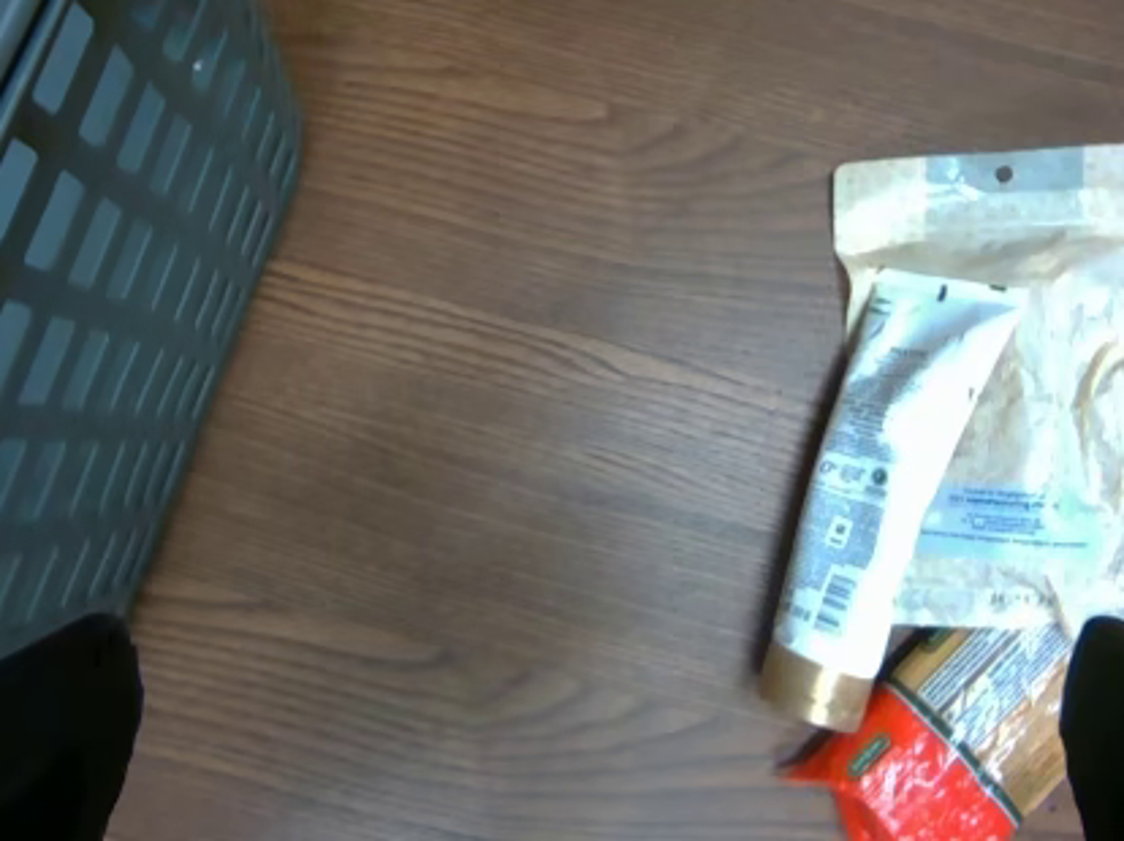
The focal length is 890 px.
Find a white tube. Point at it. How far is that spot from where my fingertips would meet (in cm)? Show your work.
Where the fingertips would meet: pixel (582, 668), depth ≈ 9.5 cm
White tube: pixel (940, 321), depth ≈ 40.9 cm
Forward = object depth − fingertip depth = 40.9 − 9.5 = 31.4 cm
Right of the fingertips ≈ 16.3 cm
Down from the fingertips ≈ -5.0 cm
Straight-line distance = √(forward² + right² + down²) = √(31.4² + 16.3² + (-5.0)²) = 35.7 cm
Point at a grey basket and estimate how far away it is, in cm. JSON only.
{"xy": [9, 107], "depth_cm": 18.5}
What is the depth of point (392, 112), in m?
0.458
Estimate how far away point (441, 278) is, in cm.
44.6
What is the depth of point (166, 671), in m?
0.417
